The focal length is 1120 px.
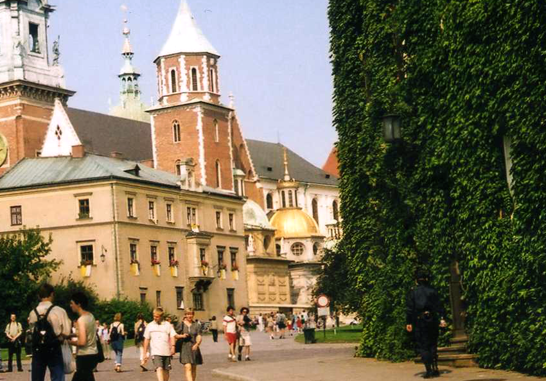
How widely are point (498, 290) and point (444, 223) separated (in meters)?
3.21

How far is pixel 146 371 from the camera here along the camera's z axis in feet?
108

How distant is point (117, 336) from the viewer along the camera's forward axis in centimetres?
3495

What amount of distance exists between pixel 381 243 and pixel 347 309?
22.4 m

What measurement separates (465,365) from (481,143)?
479cm

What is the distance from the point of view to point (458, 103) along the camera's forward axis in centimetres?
2170

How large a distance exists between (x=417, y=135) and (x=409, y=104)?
835mm

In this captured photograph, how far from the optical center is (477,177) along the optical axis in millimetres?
21038

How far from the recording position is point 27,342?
14.7 meters

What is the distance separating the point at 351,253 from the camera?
28538mm

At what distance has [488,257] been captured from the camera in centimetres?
2087

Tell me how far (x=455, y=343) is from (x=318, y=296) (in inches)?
1900

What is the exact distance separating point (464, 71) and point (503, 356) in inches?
208

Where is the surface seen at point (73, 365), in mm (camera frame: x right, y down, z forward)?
(-2647, 2337, 14635)

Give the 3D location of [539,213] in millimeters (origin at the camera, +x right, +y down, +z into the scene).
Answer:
(4267, 381, 18545)

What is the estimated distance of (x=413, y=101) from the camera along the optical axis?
25208mm

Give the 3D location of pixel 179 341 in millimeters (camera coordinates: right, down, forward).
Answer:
(-2513, 4078, 29974)

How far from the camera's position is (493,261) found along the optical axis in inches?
817
